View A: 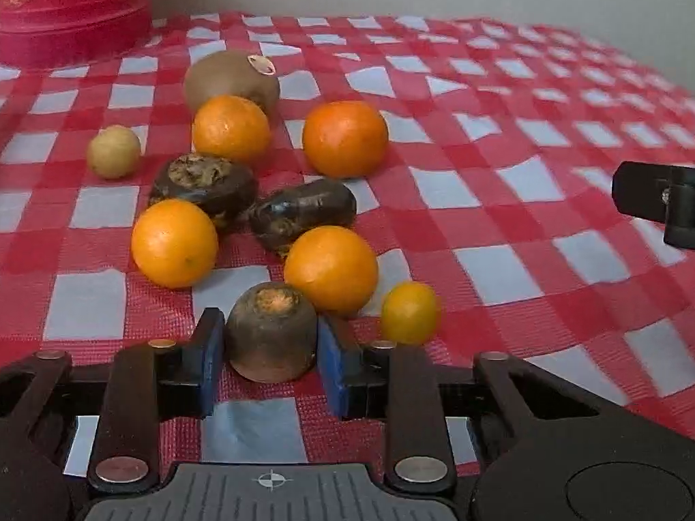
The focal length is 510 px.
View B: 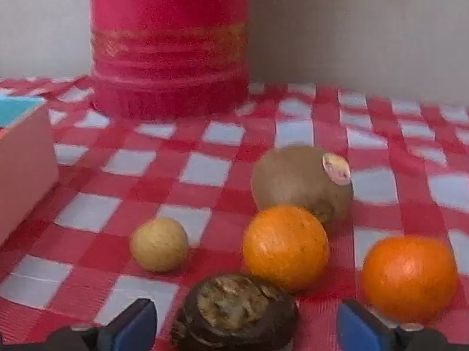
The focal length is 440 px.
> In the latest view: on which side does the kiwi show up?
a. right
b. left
a
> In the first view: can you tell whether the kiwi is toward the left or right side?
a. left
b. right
a
